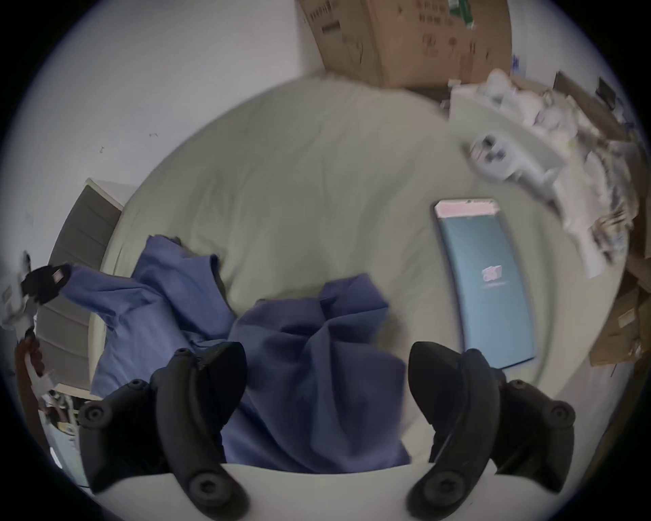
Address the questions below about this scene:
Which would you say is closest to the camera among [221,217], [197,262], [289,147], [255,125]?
[197,262]

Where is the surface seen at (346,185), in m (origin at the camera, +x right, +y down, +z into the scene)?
(0.023, -0.084, 0.202)

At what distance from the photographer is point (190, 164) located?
413 mm

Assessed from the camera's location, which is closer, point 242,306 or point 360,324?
point 360,324

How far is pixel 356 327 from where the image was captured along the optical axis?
0.354 feet

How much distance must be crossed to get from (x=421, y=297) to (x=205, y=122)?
3.679 feet

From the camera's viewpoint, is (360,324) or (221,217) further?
(221,217)

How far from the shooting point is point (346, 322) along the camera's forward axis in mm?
107

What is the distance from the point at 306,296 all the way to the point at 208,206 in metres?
0.236

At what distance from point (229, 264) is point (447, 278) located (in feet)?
0.703

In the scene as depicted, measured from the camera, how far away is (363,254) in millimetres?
162

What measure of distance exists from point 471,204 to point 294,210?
187mm

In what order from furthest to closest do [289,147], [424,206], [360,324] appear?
[289,147] → [424,206] → [360,324]

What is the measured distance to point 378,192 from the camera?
187mm

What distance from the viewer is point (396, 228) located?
16.4 centimetres

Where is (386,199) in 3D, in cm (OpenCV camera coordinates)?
(6.1, -6.1, 18.0)

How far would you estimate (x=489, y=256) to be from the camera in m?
0.126

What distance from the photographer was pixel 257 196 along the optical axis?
236 mm

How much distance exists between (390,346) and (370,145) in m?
0.239

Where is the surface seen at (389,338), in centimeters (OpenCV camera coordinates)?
(4.7, 5.7, 12.9)

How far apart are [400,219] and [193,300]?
0.235 meters

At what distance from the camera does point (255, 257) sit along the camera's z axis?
7.54 inches

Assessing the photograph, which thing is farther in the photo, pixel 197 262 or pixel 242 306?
pixel 197 262
